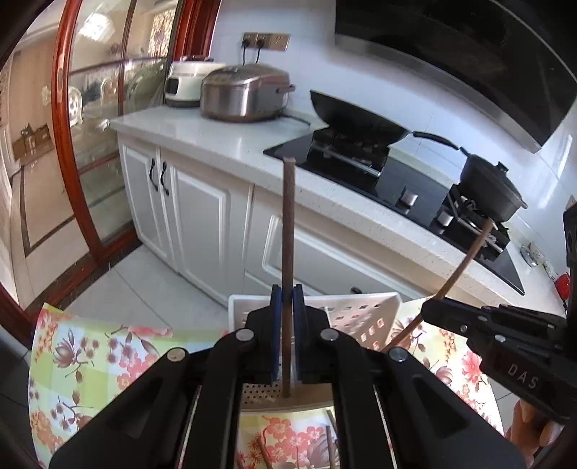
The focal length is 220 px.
Q1. Not the pixel distance, the real one: how far is the point at (x=212, y=128) from the point at (x=157, y=273), in inches? Tell me briefly.
A1. Best guess: 33.3 in.

Q2. Which has the larger depth value, the point at (x=157, y=273) or the point at (x=159, y=194)? Tell me briefly.
A2. The more distant is the point at (x=157, y=273).

Q3. Not the pixel distance, the real one: how far is the point at (x=159, y=194) from the point at (x=206, y=160), in inches? Tell me briefly.
A3. 14.0 in

Q4. Which object has the greater depth, the point at (x=300, y=349) or the point at (x=443, y=92)? Tell me briefly.
A4. the point at (x=443, y=92)

Q5. How far away does the point at (x=206, y=160) sit from the point where this was shot, in inches? Tell me briefly.
A5. It's about 18.9 in away.

Q6. What's the camera's distance to the point at (x=212, y=128), in inches? Tell me briefly.
A6. Estimated at 23.4 in.

